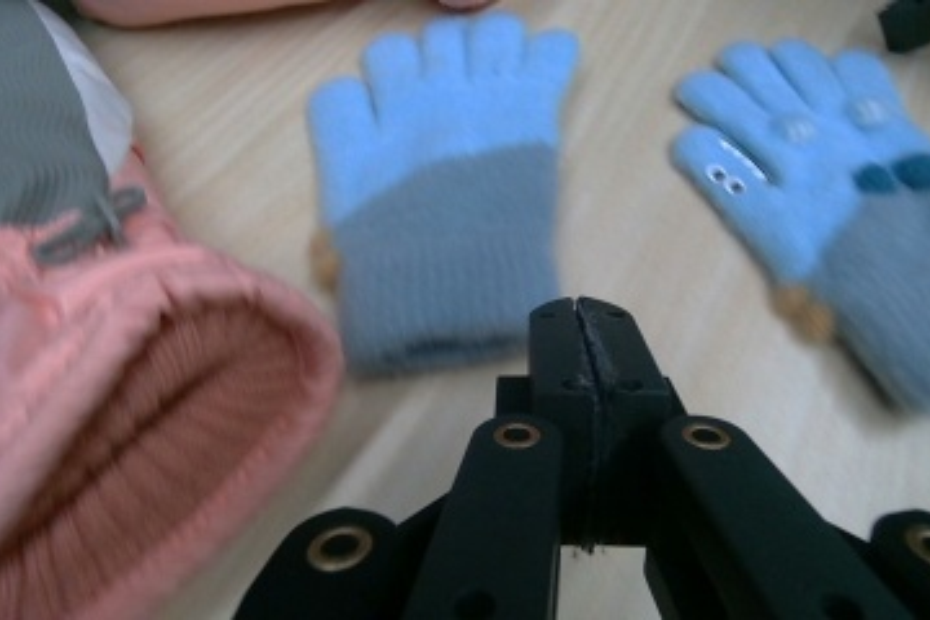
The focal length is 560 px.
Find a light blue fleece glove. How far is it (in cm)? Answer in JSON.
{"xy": [432, 133], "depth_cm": 17.0}
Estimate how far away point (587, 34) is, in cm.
20.9
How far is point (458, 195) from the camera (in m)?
0.156
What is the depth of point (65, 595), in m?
0.103
